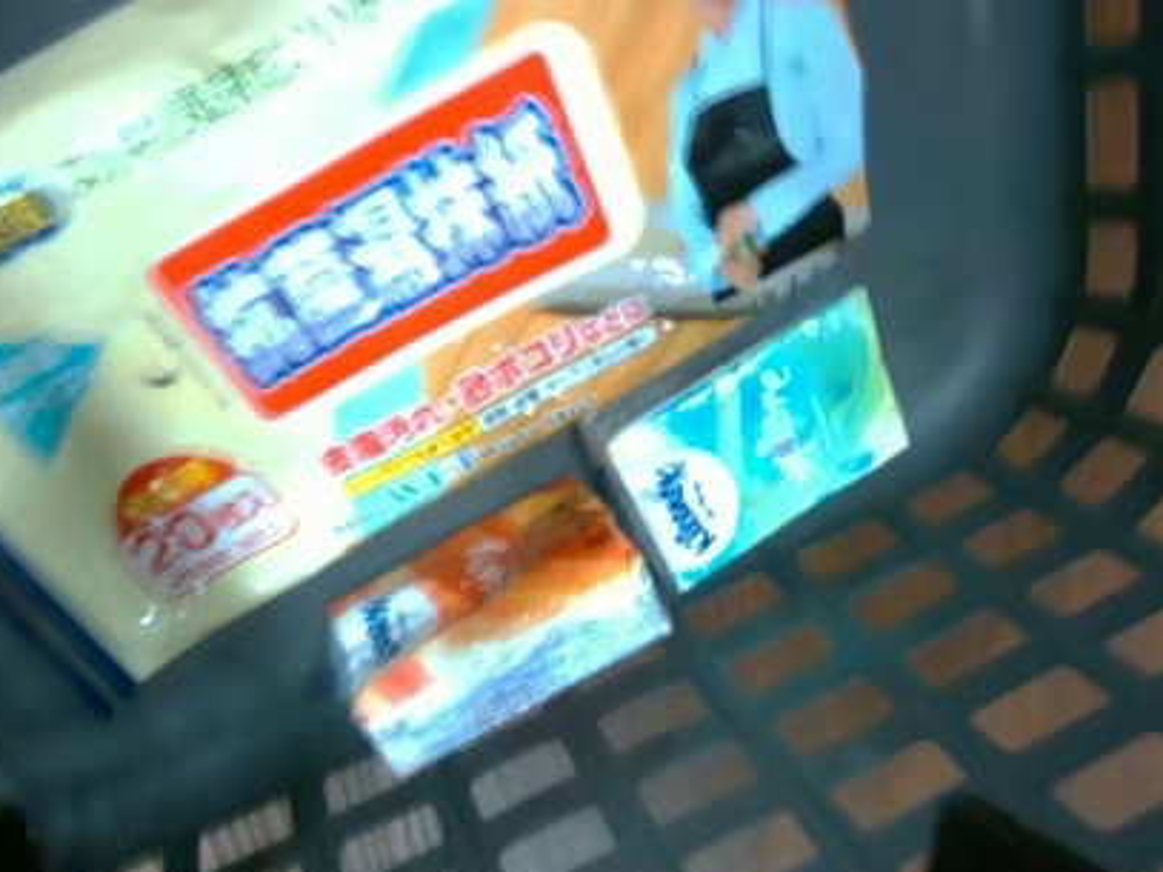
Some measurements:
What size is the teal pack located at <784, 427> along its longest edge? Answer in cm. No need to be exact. 7cm.
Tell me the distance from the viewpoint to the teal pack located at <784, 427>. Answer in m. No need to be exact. 0.23m.
